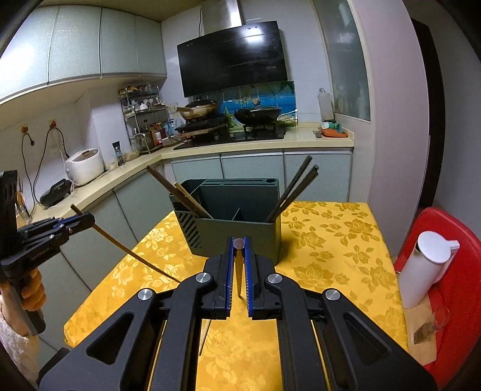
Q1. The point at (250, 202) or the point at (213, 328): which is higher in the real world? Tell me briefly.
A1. It's the point at (250, 202).

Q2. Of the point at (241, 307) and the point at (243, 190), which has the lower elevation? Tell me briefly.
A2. It's the point at (241, 307).

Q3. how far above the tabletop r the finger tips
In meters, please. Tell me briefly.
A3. The drop is 0.206 m.

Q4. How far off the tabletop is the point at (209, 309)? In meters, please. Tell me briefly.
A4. Its height is 0.231 m.

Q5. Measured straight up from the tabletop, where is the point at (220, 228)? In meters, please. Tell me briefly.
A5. It's 0.094 m up.

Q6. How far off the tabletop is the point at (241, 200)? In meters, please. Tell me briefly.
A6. Its height is 0.132 m.

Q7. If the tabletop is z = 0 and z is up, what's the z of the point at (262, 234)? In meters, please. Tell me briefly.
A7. It's 0.089 m up.

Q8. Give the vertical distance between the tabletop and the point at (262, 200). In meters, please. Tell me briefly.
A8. It's 0.133 m up.

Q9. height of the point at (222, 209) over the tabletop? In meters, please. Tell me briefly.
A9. It's 0.109 m up.

